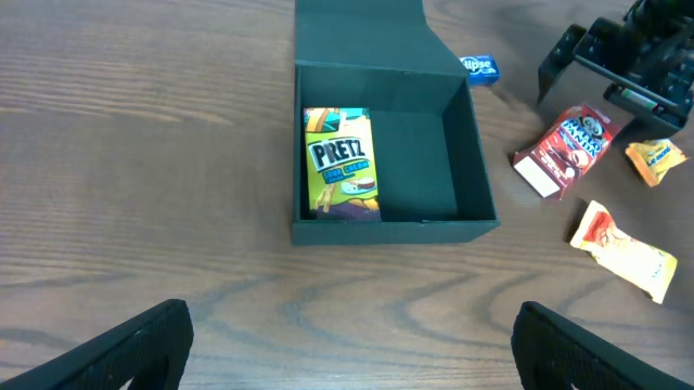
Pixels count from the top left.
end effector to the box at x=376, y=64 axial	34.6 cm
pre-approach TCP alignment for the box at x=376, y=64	right: 3.0 cm, up: 3.1 cm
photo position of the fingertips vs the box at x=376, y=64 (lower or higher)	lower
